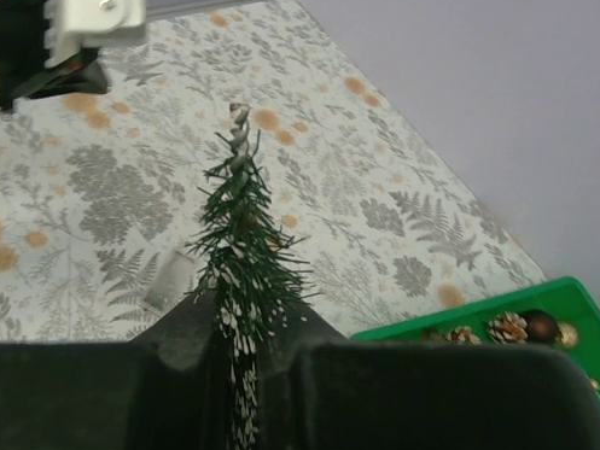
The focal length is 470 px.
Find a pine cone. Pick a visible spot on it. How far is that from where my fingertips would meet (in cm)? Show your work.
Where the fingertips would meet: pixel (241, 262), depth: about 14.9 cm
Pine cone: pixel (506, 328), depth: about 57.7 cm
Ahead = object depth - fingertip depth = 57.7 - 14.9 = 42.8 cm
Right of the fingertips: about 32.1 cm
Down from the fingertips: about 13.9 cm
Distance = sqrt(ahead^2 + right^2 + down^2) = sqrt(42.8^2 + 32.1^2 + 13.9^2) = 55.3 cm
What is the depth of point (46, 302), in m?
0.481
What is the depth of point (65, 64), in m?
0.300
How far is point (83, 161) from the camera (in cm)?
58.5
